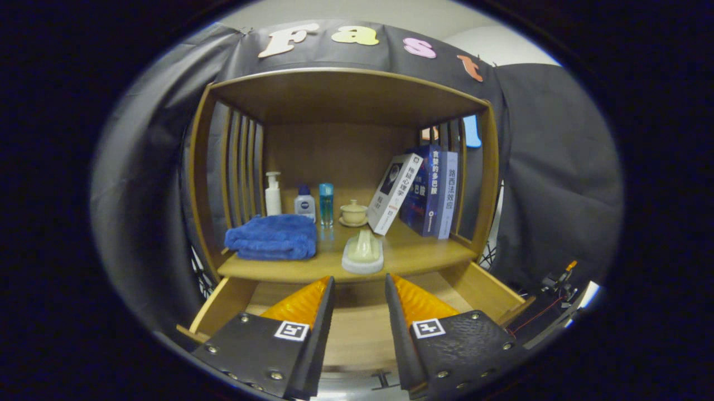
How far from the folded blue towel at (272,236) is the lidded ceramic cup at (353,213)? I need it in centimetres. 25.9
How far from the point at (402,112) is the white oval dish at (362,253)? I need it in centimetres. 41.7
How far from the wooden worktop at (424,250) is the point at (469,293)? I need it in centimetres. 16.9
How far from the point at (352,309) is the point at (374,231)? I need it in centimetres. 23.4
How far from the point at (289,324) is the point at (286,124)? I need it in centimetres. 63.1
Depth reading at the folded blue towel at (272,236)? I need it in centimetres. 30.7
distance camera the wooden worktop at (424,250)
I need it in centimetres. 38.6
